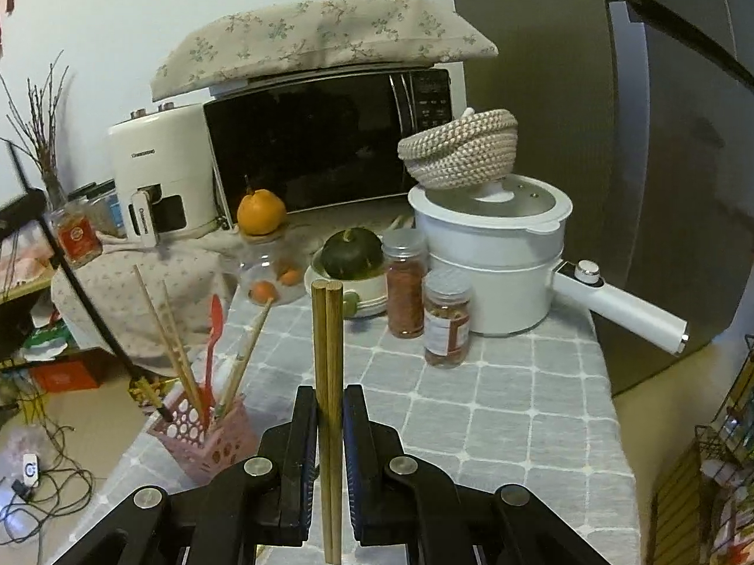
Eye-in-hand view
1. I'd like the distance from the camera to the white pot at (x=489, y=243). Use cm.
38.9 cm
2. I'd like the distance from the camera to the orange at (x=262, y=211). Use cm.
54.4 cm
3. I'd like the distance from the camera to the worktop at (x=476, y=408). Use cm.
38.6 cm
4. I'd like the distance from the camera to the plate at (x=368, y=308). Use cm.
53.1 cm
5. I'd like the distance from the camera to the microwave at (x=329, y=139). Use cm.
59.1 cm
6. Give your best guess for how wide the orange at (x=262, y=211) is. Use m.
0.082 m
